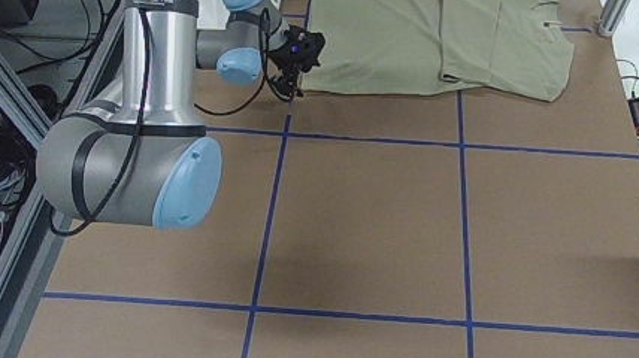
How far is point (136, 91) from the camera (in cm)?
65.3
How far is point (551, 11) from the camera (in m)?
1.49
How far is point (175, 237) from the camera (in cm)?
110.3
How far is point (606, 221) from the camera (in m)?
1.12
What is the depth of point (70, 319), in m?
1.01
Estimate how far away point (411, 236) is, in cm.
110.3
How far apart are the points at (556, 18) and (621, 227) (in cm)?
62.1
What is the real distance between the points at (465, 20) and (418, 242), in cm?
67.1
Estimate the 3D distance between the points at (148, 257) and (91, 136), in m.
0.46
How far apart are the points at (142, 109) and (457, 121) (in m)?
0.79
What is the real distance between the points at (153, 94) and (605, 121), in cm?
102.4
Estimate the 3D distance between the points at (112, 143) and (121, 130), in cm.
2.5
